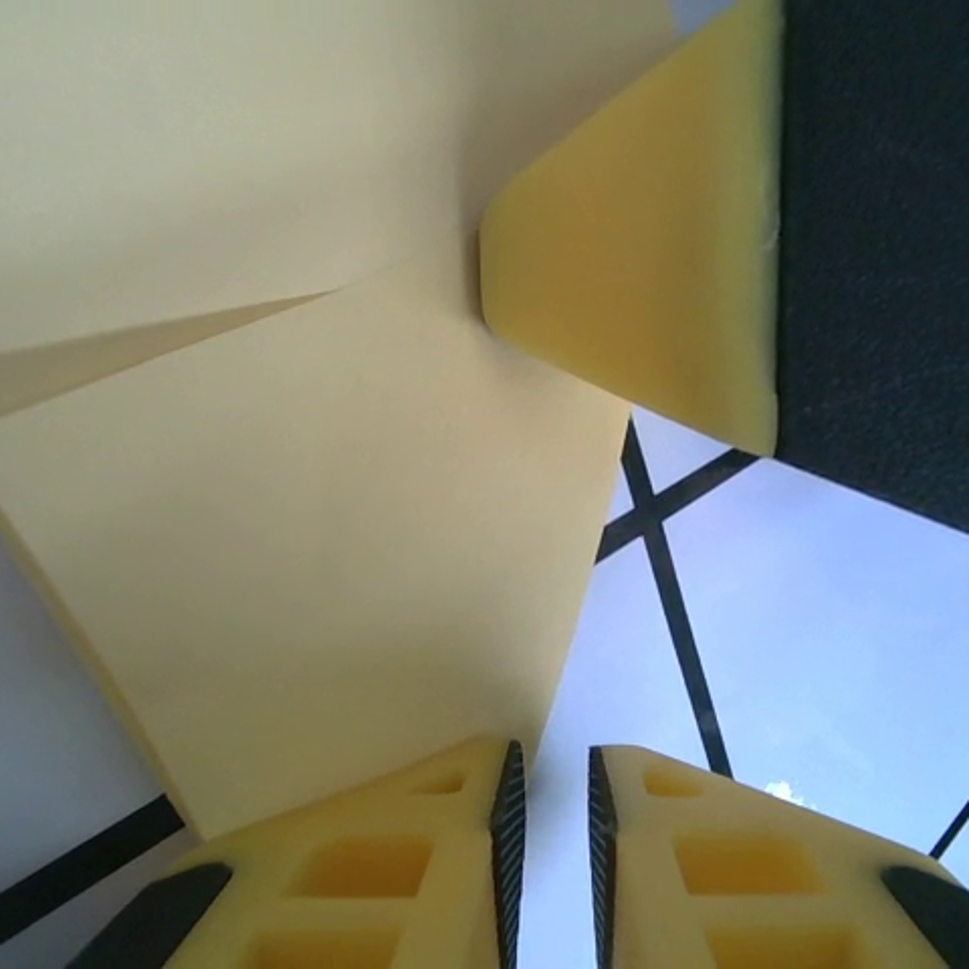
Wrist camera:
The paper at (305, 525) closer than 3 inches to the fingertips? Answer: Yes.
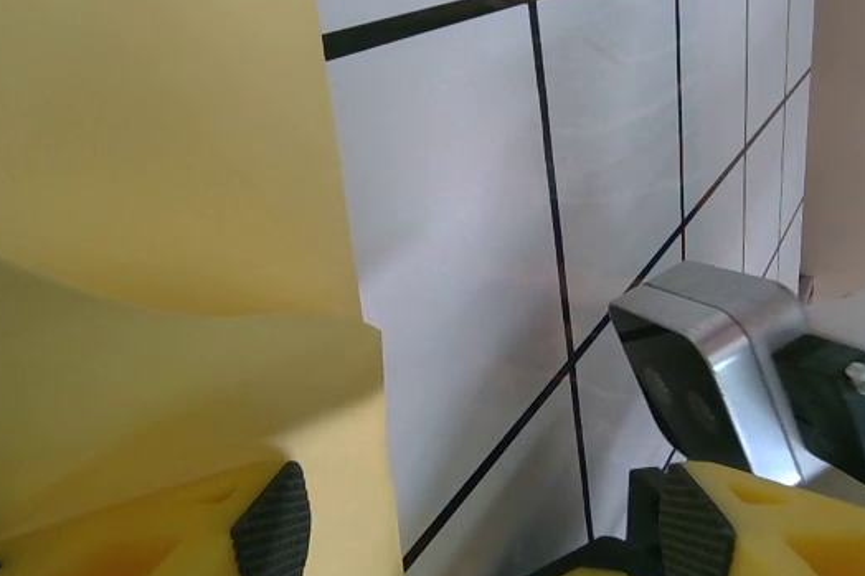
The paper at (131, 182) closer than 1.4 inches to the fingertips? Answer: No.
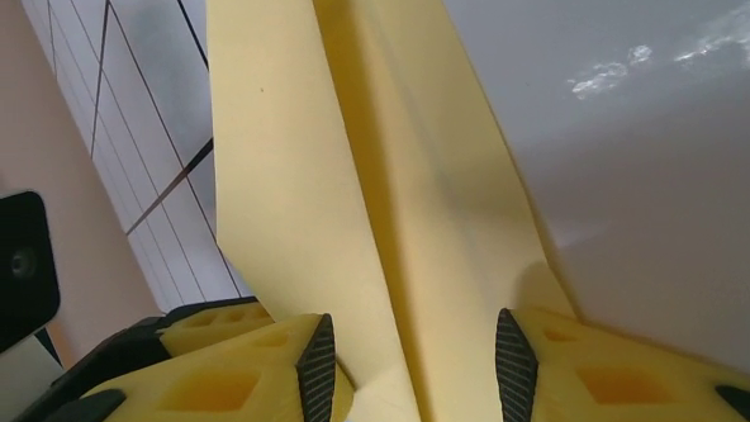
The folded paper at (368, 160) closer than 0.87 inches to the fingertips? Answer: No.
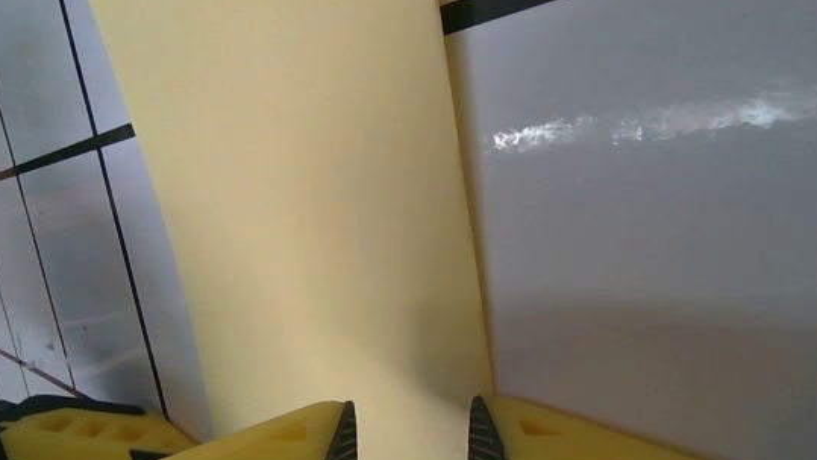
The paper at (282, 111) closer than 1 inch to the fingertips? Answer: No.
